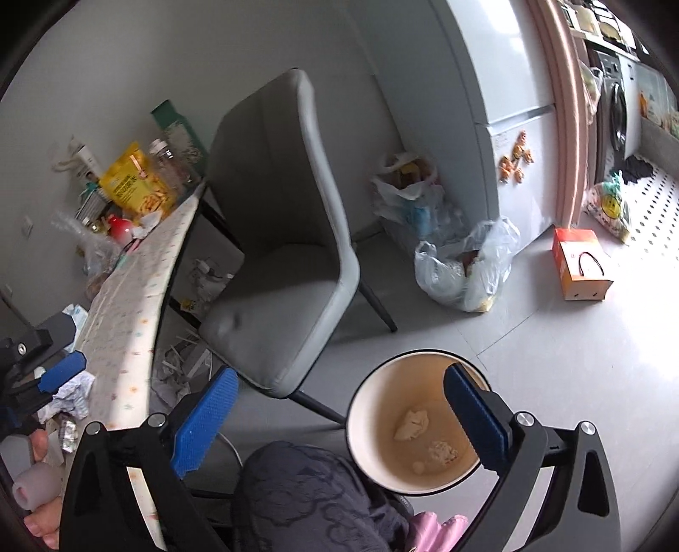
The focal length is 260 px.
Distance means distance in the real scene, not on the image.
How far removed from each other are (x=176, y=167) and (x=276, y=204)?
399 mm

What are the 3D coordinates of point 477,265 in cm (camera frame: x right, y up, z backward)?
(41.0, 7.7, -69.7)

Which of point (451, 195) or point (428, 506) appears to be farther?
point (451, 195)

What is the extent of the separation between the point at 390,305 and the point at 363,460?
0.719 meters

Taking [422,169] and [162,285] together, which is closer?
[162,285]

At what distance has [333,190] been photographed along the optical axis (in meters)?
0.477

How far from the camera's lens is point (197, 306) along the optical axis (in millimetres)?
1171

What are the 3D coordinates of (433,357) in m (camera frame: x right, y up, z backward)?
(0.158, -0.112, -0.412)

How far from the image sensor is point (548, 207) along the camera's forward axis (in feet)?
2.528

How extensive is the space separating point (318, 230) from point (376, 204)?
444 mm

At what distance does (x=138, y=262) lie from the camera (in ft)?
1.377

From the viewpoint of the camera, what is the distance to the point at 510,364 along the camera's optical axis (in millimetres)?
675

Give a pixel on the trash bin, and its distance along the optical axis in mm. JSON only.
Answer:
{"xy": [369, 450], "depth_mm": 404}

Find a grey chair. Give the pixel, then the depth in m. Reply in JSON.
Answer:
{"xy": [289, 238], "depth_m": 0.768}

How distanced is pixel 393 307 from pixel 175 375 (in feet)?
4.068

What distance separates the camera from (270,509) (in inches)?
8.10

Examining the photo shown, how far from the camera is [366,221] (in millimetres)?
1233

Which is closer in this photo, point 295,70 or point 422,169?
point 295,70

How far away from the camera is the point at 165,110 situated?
59.7 centimetres
